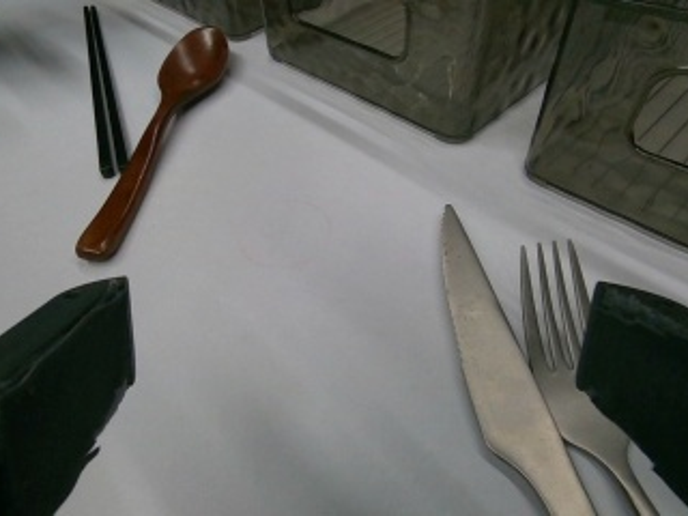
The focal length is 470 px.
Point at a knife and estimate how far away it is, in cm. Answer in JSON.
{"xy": [510, 409], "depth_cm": 13.7}
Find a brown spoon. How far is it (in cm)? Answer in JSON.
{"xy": [192, 72], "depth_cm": 26.7}
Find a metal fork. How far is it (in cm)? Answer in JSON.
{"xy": [588, 428], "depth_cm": 13.2}
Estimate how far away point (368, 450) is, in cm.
13.6
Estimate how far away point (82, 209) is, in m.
0.220
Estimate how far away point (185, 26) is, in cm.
33.9
